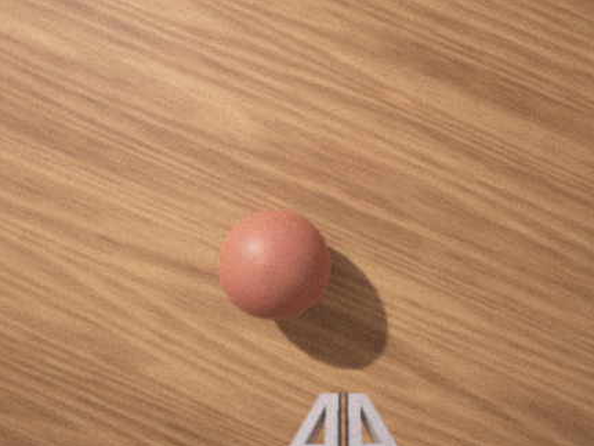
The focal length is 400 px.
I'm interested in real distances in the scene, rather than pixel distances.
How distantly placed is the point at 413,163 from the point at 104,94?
0.428 ft

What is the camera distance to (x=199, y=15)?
177 millimetres

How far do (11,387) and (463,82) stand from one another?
224 mm

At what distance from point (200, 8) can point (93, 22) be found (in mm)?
44

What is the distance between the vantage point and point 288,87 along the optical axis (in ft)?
0.562

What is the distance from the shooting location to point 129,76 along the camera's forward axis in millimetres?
180

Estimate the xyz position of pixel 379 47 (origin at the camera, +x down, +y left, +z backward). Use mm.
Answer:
(-73, -35, -167)

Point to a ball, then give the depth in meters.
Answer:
(274, 265), 0.128 meters

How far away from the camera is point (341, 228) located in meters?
0.166

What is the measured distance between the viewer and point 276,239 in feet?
0.429

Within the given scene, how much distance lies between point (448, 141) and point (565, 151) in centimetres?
4.9

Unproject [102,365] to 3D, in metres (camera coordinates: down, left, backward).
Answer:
(0.059, 0.078, -0.175)

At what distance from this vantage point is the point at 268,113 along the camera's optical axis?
0.172 meters

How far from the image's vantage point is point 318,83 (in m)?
0.170

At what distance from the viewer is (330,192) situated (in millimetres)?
167
